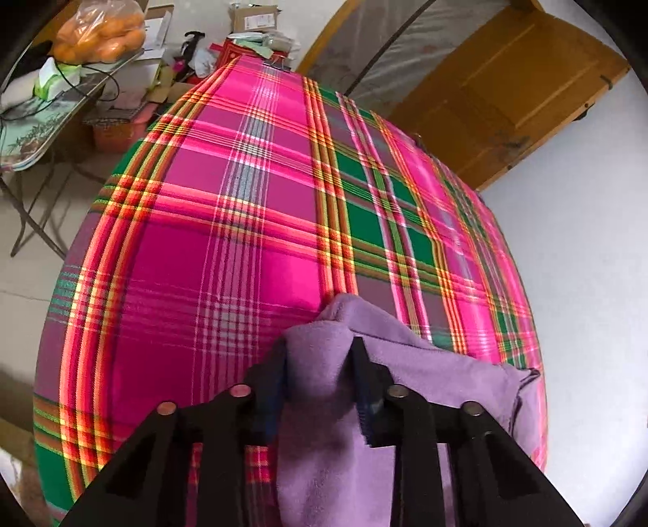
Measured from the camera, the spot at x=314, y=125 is 25.0 centimetres away.
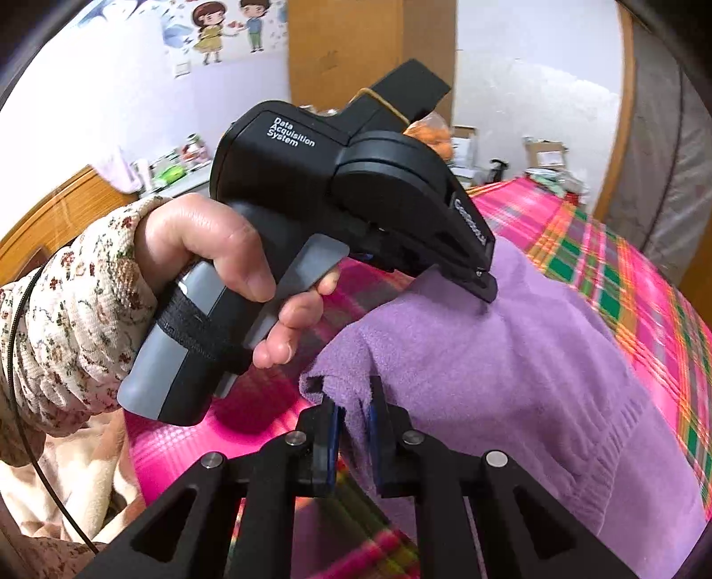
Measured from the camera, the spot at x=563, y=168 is 87.3 centimetres away.
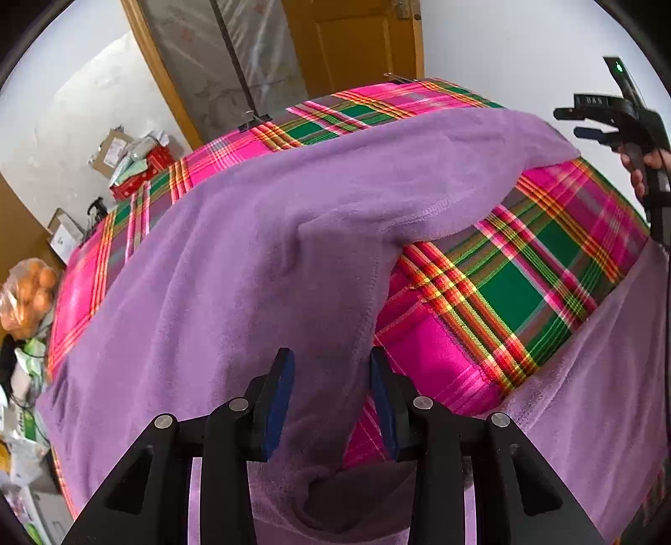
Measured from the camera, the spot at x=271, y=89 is 127.4 centimetres away.
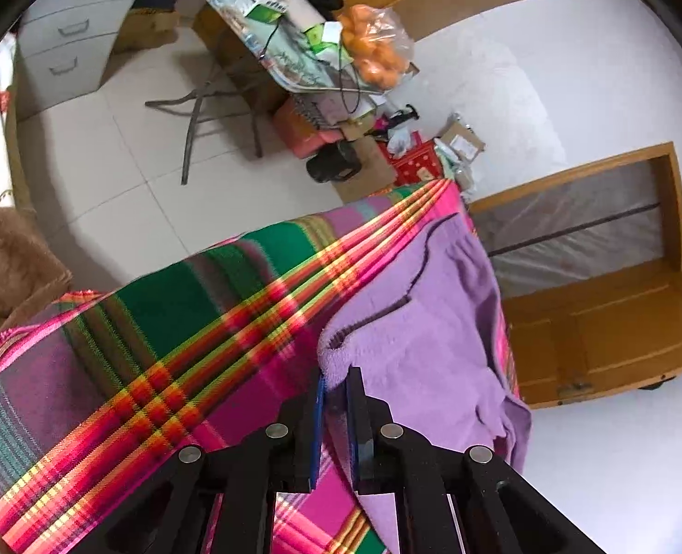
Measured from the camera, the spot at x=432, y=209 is 36.9 centimetres away.
